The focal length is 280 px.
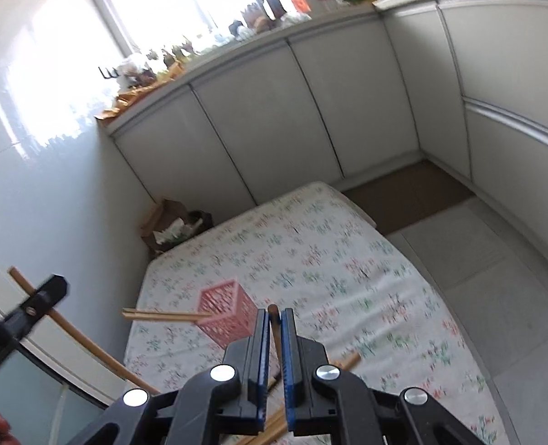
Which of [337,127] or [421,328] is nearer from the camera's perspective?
[421,328]

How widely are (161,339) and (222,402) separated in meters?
0.55

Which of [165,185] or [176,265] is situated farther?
[165,185]

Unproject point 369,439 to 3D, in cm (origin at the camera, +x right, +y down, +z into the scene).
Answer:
(2.1, 4.6, 4.4)

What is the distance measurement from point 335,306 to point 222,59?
3.032ft

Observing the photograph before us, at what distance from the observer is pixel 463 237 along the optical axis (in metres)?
0.77

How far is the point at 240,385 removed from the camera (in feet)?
0.23

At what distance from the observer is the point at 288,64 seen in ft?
3.07

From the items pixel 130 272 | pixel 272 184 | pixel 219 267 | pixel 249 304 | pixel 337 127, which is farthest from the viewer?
pixel 272 184

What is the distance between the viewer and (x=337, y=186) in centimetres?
122.4

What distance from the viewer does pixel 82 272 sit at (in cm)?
63.2

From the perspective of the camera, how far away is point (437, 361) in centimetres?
27.5

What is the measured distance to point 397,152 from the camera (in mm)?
1158

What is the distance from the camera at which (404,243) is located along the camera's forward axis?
876 mm

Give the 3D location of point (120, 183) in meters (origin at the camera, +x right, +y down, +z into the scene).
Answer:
(-0.592, -0.161, 0.964)

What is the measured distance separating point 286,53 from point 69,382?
1.15m

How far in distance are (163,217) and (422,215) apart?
98.2 cm

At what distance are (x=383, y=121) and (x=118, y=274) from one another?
1.16m

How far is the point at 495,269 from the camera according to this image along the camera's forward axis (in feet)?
2.03

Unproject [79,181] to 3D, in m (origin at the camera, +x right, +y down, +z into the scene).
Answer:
(-0.626, -0.150, 0.742)

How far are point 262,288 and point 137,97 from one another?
2.975 feet

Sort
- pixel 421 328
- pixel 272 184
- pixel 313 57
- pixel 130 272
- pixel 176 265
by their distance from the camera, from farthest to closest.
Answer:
pixel 272 184, pixel 313 57, pixel 130 272, pixel 176 265, pixel 421 328
